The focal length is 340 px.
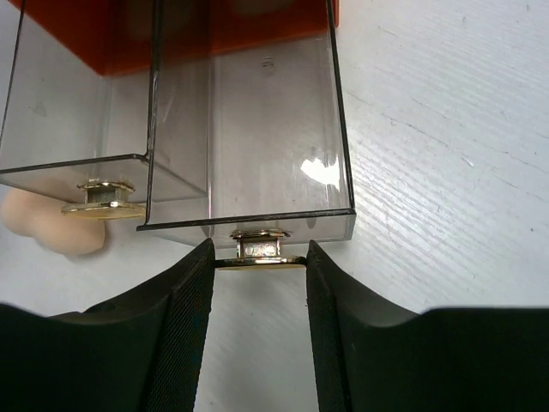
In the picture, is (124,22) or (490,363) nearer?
(490,363)

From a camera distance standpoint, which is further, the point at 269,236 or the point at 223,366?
the point at 223,366

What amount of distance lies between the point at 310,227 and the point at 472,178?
10.0 cm

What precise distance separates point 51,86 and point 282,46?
137 mm

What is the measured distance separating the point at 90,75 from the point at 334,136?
167 millimetres

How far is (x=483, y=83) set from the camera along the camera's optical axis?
184 mm

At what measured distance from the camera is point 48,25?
0.184 metres

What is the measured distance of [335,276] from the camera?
101mm

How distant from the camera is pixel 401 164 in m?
0.184

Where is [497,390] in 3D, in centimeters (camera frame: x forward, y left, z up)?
(2.9, -2.0, -1.6)

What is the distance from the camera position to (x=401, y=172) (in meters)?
0.183

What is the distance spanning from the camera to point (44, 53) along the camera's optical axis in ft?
0.595

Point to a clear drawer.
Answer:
(256, 137)

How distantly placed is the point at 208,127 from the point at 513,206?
0.175 metres

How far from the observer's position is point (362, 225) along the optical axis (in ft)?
0.593

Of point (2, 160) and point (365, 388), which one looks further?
point (2, 160)

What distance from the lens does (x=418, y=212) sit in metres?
0.177

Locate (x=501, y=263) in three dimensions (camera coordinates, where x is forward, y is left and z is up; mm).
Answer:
(165, -112, -26)
